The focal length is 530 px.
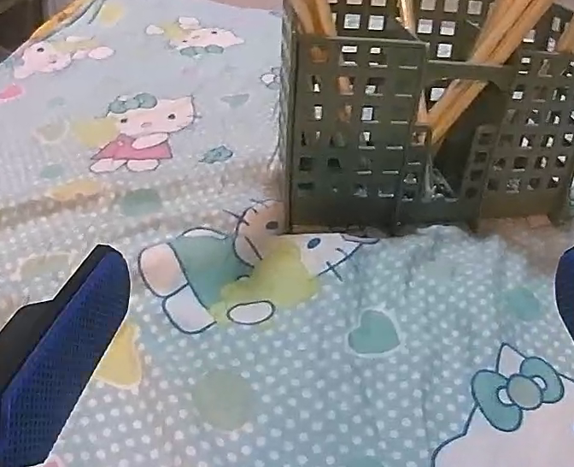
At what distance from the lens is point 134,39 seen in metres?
0.512

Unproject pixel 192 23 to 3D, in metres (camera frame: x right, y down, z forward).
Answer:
(-0.114, -0.240, 0.574)

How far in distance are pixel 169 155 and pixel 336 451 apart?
219 mm

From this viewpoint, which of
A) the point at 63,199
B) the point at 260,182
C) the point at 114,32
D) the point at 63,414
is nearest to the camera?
the point at 63,414

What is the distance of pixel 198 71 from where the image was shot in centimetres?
45.4

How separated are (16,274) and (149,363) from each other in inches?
3.23

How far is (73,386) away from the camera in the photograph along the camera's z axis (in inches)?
3.67

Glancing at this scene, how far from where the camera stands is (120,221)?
268 millimetres

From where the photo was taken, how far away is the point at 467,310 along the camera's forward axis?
0.234 metres

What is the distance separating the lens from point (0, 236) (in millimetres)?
246

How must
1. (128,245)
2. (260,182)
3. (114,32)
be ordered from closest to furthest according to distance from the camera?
(128,245)
(260,182)
(114,32)

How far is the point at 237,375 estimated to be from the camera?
7.90 inches

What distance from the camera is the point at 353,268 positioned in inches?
9.94

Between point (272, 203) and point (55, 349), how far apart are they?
0.215 meters

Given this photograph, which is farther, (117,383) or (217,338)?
(217,338)

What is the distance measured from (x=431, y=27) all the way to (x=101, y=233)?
221 millimetres

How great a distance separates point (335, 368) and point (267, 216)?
0.105 metres

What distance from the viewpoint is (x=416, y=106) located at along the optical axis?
0.243 meters

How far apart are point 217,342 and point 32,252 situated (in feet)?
0.345

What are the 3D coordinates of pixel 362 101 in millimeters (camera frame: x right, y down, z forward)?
(35, -62, 240)

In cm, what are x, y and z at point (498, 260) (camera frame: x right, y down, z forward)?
(11.0, 1.8, 26.4)

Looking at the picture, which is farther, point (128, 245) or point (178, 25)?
point (178, 25)
